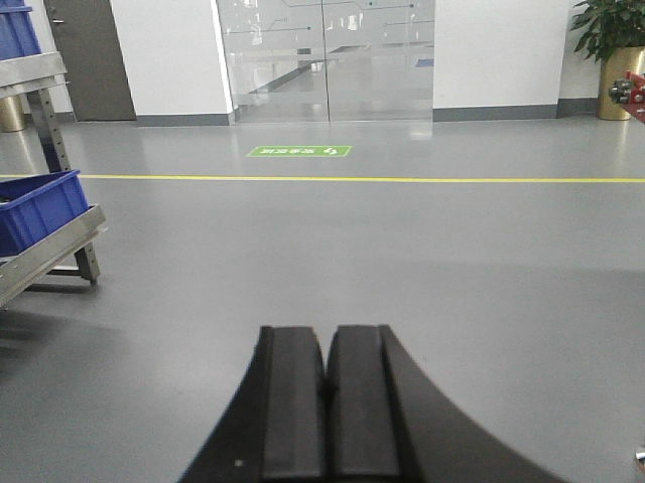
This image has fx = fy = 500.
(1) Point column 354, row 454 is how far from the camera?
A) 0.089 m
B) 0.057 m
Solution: A)
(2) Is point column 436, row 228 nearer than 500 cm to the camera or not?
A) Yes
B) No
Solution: A)
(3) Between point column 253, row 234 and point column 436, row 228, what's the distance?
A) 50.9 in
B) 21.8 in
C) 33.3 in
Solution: C)
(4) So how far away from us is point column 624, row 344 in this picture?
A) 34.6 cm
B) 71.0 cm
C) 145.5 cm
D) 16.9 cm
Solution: C)
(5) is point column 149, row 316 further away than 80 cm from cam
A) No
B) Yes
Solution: B)
